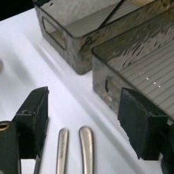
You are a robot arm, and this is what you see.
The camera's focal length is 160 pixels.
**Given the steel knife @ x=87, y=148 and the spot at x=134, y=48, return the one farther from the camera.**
the spot at x=134, y=48

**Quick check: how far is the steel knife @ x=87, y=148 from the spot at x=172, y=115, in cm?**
11.9 centimetres

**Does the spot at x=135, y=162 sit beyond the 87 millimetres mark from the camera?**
yes

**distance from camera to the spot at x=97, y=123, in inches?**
8.4 inches

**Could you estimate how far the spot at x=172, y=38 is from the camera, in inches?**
12.3 inches

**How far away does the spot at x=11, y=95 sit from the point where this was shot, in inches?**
9.9 inches

